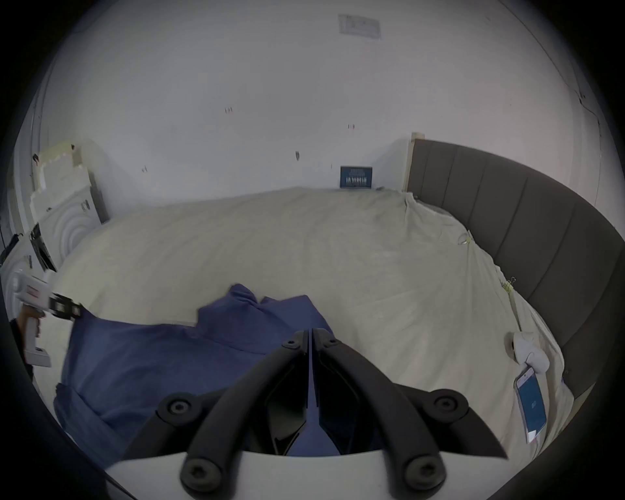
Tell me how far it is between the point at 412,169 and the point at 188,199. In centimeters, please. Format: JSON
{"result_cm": 124.9}
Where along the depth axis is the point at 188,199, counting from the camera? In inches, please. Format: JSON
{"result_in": 36.1}
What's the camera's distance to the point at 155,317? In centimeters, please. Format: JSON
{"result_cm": 26.6}
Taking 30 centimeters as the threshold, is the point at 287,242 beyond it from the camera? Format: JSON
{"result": true}
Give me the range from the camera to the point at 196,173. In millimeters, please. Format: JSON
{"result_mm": 844}
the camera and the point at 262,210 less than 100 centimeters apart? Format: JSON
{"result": true}
